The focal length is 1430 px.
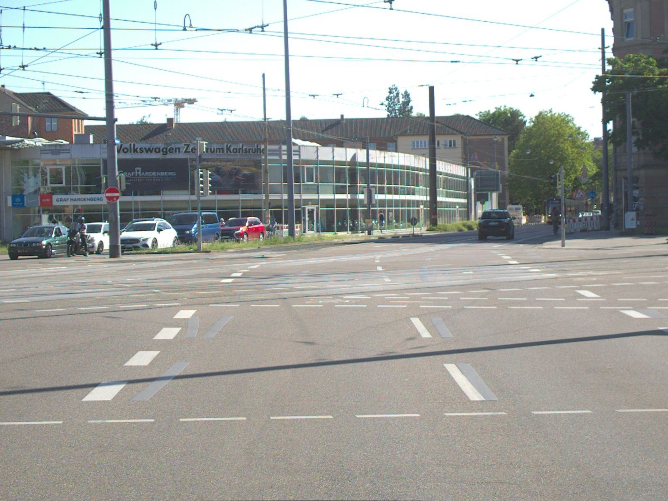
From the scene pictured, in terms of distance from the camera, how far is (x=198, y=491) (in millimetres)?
8173

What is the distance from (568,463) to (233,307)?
14113mm

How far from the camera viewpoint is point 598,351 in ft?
54.6

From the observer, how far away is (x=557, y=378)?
14.1 metres

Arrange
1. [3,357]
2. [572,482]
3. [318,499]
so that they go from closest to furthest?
[318,499] < [572,482] < [3,357]

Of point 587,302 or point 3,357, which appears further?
point 587,302

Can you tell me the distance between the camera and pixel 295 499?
7.99 meters

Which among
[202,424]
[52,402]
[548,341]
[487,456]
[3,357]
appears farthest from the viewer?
[548,341]

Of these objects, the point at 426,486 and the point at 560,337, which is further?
the point at 560,337

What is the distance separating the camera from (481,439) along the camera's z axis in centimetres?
1033

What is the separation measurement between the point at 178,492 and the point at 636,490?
2.63m

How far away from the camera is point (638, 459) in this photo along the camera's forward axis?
946cm

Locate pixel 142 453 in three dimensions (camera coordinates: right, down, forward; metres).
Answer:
(-1.27, 1.34, 9.53)

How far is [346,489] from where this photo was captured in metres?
8.25

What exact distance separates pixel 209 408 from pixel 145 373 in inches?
111

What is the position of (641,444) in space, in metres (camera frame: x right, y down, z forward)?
(2.14, 1.34, 9.99)

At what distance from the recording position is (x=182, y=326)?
19.5m

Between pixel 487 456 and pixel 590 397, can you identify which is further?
pixel 590 397

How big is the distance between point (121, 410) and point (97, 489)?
3603 millimetres

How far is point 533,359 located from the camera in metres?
15.8

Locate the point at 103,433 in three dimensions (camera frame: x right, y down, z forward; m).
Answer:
(-1.70, 1.35, 10.55)

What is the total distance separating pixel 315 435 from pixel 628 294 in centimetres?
1663

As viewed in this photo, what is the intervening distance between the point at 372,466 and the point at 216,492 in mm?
1325
